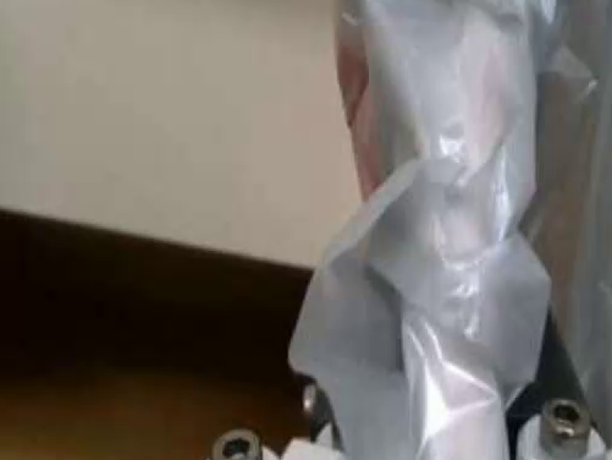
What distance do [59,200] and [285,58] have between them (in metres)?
0.13

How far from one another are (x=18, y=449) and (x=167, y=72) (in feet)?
1.03

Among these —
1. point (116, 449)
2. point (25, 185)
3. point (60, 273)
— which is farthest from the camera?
point (60, 273)

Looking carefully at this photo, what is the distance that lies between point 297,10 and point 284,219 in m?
0.08

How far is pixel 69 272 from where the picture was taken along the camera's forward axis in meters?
0.66

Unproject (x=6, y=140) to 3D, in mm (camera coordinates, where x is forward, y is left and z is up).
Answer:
(312, 147, 33)

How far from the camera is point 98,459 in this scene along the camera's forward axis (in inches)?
19.61

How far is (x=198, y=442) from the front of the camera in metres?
0.53

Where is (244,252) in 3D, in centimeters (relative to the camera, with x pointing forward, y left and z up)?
(33.3, 3.2, -0.9)

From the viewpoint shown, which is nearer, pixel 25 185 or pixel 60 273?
pixel 25 185

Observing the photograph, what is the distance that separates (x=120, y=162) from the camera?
0.32 m

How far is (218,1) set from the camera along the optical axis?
0.29 meters

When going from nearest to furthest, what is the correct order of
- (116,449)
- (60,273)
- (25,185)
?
(25,185) → (116,449) → (60,273)

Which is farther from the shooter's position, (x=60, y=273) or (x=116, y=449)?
(x=60, y=273)

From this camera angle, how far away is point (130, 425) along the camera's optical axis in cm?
53.1

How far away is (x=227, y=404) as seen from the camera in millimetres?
572

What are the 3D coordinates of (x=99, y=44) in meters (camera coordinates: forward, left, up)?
(0.298, 0.097, 0.066)

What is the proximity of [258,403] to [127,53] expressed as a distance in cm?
34.0

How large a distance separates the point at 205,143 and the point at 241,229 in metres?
0.04

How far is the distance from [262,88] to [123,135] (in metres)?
0.07

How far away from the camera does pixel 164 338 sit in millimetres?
626

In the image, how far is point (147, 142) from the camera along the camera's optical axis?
313 millimetres

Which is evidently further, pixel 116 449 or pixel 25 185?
pixel 116 449
